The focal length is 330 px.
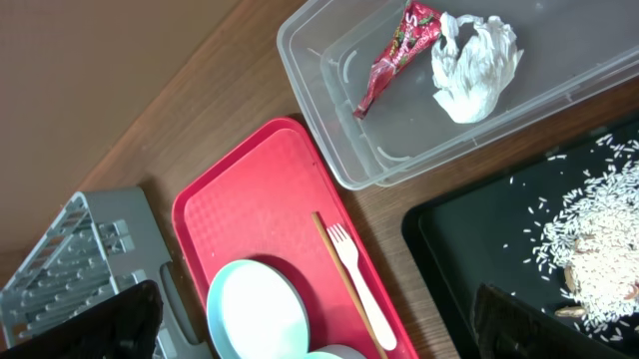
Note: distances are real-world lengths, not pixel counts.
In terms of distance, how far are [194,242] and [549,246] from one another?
493 millimetres

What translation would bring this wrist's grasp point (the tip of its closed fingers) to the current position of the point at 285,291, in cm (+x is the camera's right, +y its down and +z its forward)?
(-4.4, 12.4, 36.1)

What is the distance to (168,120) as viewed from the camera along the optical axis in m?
0.58

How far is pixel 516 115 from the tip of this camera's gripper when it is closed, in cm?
29.3

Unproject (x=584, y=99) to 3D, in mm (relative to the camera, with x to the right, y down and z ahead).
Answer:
(242, -72, 289)

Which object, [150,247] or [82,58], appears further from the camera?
[150,247]

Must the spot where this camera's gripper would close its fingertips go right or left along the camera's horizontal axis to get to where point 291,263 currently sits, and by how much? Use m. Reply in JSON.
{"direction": "left", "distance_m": 0.035}

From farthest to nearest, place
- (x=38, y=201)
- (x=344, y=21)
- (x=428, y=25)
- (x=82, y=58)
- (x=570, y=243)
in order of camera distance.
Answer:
1. (x=38, y=201)
2. (x=82, y=58)
3. (x=344, y=21)
4. (x=428, y=25)
5. (x=570, y=243)

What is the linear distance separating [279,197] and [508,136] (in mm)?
288

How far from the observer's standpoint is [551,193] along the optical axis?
302mm

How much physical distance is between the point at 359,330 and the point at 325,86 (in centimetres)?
30.4

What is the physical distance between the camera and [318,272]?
1.406 feet

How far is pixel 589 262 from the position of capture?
0.29m

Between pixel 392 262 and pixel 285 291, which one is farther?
pixel 285 291

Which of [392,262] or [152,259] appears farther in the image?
[152,259]

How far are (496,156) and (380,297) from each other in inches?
8.02

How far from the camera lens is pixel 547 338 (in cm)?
6.5

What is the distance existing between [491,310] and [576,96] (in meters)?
0.30

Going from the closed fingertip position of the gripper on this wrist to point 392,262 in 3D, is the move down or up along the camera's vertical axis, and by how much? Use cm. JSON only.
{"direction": "down", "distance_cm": 6.4}

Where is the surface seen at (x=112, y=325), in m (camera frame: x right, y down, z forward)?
(-0.046, 0.033, 0.073)

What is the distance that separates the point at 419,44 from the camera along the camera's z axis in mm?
343

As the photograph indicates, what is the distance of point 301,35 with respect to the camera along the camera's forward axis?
33.2cm

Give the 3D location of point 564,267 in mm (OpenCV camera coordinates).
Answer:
(230, 83, 297)

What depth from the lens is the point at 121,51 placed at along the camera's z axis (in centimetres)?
47.2

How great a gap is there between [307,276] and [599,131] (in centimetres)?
35.2

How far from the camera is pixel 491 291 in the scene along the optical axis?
0.282ft

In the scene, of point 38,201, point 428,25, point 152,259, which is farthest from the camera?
point 38,201
